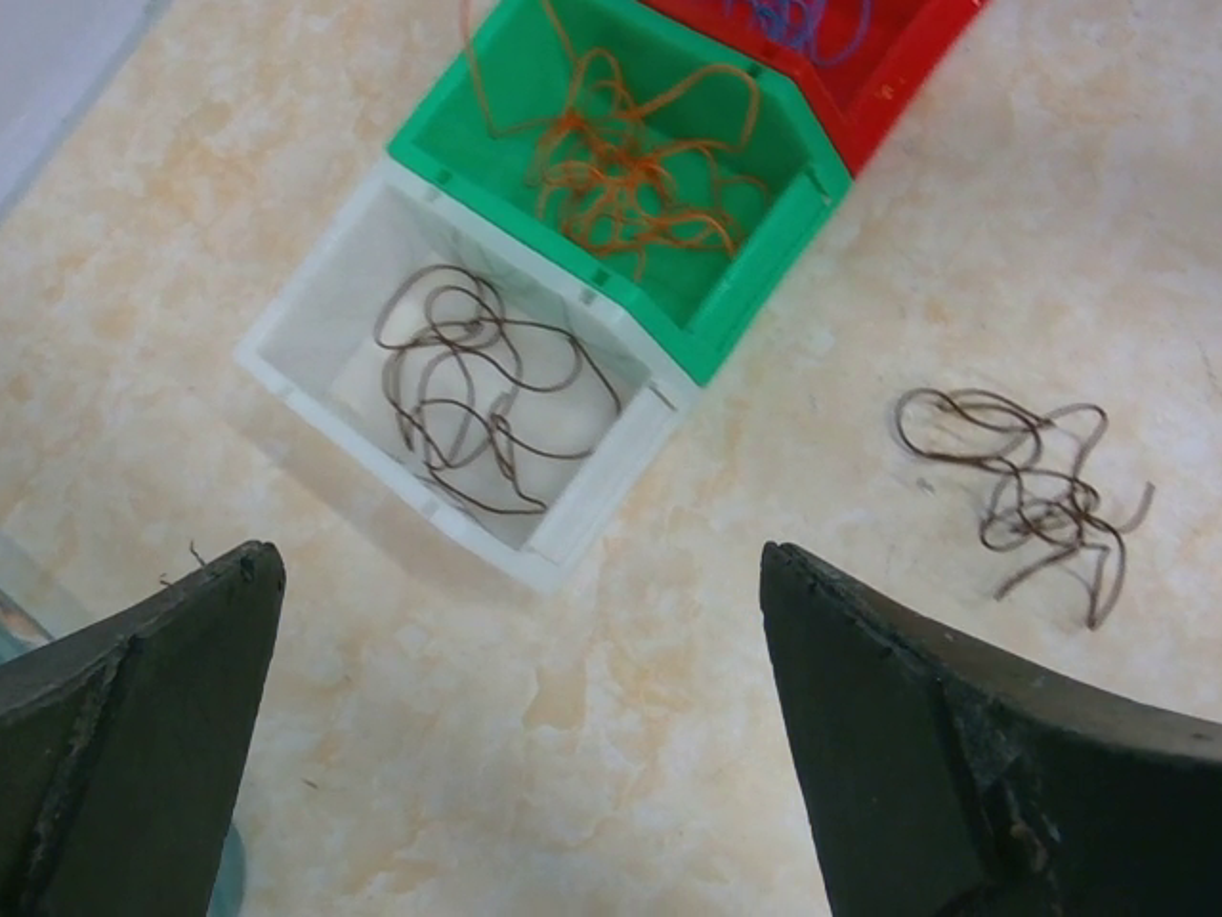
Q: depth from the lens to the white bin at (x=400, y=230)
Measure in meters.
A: around 0.414 m
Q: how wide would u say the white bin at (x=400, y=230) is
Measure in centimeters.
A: around 11.9 cm
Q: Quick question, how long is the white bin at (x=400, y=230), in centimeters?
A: around 18.1 cm
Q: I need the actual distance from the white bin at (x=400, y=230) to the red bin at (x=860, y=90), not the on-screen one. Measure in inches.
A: around 8.8 in
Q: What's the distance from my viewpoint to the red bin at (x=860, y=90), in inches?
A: around 14.6 in
